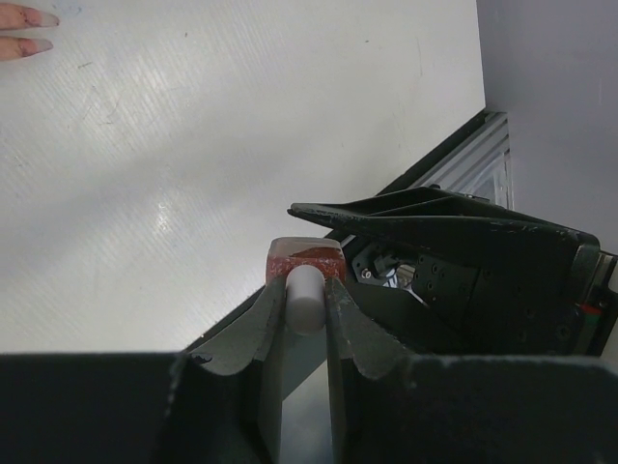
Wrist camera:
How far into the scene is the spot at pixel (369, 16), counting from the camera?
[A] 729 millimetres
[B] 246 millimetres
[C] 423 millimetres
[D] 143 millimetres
C

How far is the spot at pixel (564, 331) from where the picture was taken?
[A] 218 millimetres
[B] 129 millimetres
B

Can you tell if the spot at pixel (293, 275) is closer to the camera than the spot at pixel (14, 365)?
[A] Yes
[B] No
B

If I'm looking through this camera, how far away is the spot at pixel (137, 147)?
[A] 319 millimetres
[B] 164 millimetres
A

